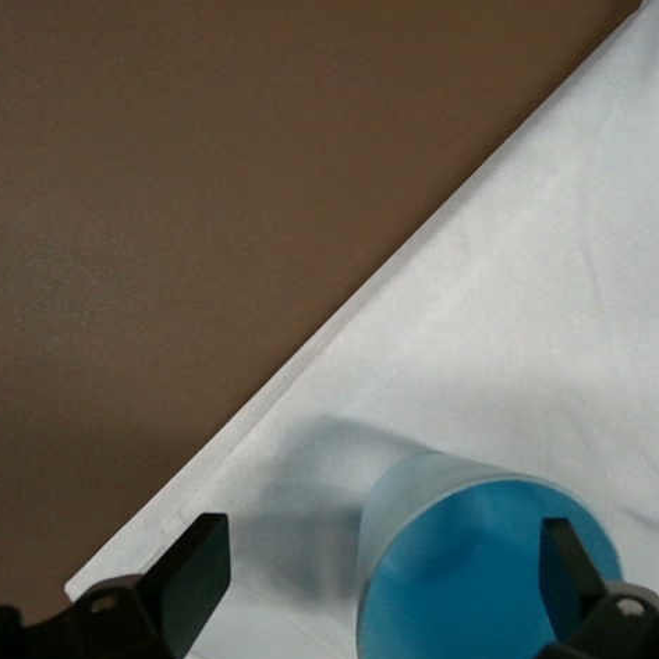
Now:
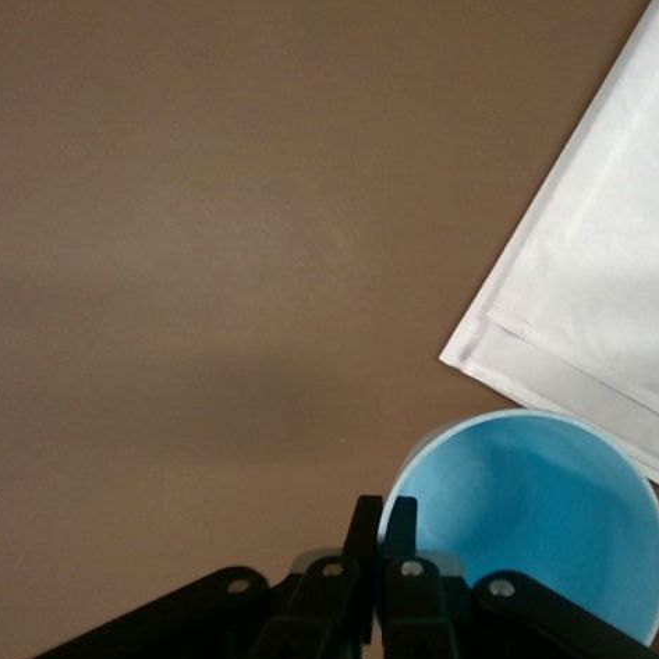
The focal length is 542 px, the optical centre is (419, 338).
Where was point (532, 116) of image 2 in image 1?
[329, 218]
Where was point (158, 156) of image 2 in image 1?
out of view
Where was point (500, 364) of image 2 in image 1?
hidden
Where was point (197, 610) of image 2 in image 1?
on the gripper
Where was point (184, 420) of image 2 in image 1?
out of view
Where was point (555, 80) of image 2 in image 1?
[375, 176]
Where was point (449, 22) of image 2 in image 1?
[231, 41]
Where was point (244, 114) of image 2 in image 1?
out of view
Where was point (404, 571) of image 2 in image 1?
on the gripper
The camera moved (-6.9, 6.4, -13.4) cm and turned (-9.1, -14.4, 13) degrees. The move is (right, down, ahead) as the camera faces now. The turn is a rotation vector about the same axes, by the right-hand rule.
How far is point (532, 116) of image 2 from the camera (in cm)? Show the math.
In image 1: (329, 218)
Lens distortion: small
Without the rotation = (329, 218) rotated by (9.1, 14.4, -13) degrees = (429, 136)
Parallax in x = 429 - 532 = -103 px
Pixels from centre = 429 - 419 = 10 px
Depth = (focal length * move right - pixels from centre * move ahead) / parallax = (542 * (-6.9) - 10 * (-13.4)) / (-103) = (-3739.8 - (-134)) / (-103) = -3605.8 / (-103) = 35.0 cm
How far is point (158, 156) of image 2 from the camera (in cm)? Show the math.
In image 1: out of view, so can't triangulate
Estimated depth: about 35.6 cm
